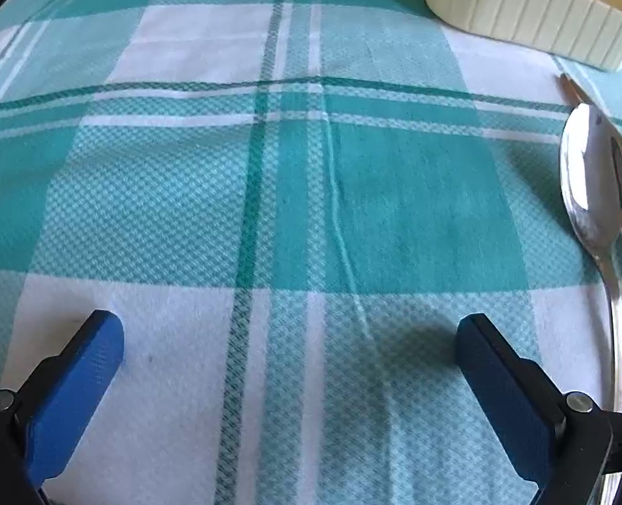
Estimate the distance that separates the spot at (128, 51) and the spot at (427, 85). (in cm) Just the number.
15.3
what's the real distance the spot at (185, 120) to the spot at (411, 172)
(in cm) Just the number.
9.2
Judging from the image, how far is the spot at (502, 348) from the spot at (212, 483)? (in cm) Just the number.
8.3
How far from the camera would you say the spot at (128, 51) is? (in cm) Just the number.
17.2
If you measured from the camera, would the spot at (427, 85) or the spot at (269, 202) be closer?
spot at (269, 202)
